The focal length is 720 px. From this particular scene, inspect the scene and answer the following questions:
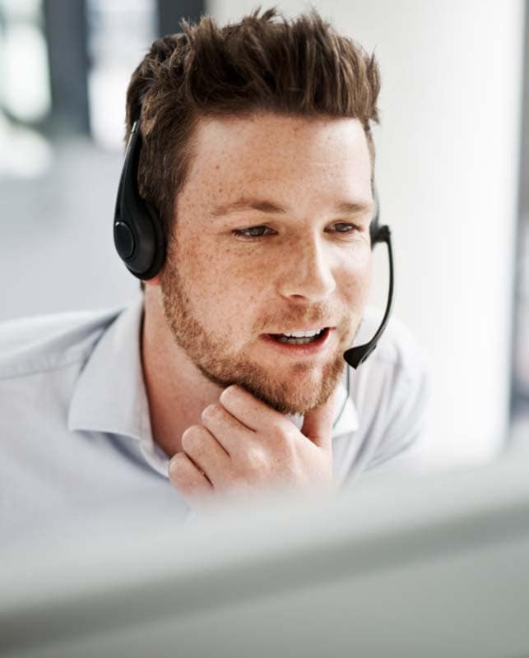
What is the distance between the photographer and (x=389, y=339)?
0.70 m

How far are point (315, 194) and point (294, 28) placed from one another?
0.12 metres

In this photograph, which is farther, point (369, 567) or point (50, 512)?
point (50, 512)

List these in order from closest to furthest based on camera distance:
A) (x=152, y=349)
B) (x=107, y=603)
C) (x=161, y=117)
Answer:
1. (x=107, y=603)
2. (x=161, y=117)
3. (x=152, y=349)

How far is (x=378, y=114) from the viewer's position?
1.95 feet

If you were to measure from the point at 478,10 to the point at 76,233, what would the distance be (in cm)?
42

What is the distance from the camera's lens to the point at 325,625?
32cm

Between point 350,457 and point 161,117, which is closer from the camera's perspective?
point 161,117

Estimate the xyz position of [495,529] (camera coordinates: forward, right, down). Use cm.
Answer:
(36, 12, 10)

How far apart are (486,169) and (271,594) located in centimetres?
54

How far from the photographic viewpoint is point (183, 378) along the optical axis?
634 millimetres

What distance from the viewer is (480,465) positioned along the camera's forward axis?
378 mm

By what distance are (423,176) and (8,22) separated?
382mm

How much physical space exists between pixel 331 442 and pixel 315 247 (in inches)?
7.6

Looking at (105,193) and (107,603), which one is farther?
(105,193)

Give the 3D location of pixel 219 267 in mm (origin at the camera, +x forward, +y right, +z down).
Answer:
(583, -36, -49)

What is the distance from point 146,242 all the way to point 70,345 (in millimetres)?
158

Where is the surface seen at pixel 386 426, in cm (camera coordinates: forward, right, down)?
(74, 12, 10)

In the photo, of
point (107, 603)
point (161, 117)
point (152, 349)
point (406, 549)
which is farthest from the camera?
point (152, 349)

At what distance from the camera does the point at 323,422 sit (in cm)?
64

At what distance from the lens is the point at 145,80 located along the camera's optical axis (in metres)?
0.55

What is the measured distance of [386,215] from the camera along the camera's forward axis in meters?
0.65

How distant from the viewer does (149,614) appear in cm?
29
